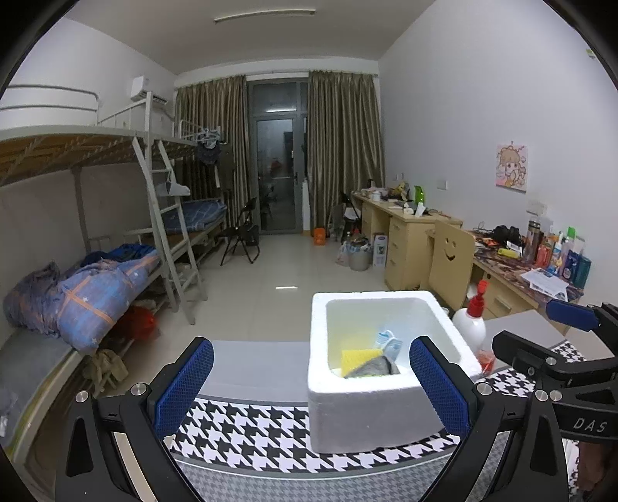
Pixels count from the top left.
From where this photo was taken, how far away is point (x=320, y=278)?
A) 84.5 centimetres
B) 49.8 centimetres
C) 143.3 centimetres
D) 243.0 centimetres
D)
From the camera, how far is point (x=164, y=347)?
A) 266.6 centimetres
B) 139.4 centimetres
B)
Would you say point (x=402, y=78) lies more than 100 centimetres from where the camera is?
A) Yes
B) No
A)
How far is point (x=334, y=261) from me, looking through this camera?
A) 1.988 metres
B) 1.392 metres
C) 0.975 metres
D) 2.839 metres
D)
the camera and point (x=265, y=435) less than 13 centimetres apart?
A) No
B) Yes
A)
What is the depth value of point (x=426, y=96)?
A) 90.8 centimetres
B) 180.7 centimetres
B)
